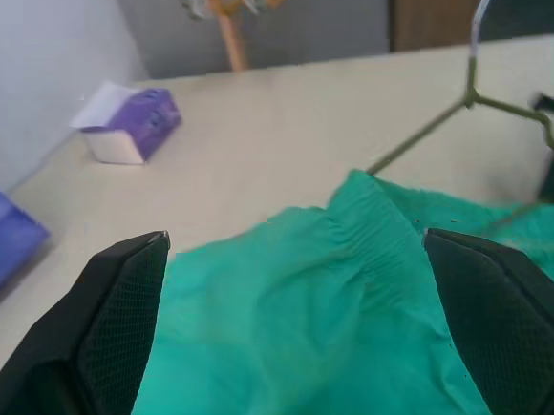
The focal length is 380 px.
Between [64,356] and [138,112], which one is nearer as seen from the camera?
[64,356]

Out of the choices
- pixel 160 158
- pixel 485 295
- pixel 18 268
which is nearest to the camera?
pixel 485 295

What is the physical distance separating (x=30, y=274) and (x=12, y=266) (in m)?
0.025

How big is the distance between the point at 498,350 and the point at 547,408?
1.3cm

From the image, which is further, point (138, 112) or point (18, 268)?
point (138, 112)

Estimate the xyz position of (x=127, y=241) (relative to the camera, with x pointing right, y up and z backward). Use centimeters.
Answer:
(-3.6, -0.8, -8.9)

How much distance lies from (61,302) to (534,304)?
0.083m

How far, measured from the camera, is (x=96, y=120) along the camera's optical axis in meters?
0.525

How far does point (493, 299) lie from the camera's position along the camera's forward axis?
75 mm

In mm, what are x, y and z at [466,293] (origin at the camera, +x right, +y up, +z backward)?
(42, -19, -84)

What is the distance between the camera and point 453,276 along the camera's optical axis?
0.089 meters

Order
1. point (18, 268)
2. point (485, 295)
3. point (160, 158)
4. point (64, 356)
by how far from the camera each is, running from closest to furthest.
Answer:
1. point (64, 356)
2. point (485, 295)
3. point (18, 268)
4. point (160, 158)

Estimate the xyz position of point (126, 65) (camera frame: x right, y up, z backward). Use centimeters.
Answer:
(-30.7, 29.1, -75.4)

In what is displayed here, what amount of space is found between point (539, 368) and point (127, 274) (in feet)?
0.251

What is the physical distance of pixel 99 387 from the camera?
6.2 centimetres

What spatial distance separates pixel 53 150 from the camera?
59.9 cm

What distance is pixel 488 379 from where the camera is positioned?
0.252 feet

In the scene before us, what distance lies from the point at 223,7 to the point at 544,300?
59.8cm

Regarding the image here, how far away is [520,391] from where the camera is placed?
6.8 centimetres

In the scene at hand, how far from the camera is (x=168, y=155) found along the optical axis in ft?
1.738

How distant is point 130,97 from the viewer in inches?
21.29

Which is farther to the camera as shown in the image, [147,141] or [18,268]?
[147,141]
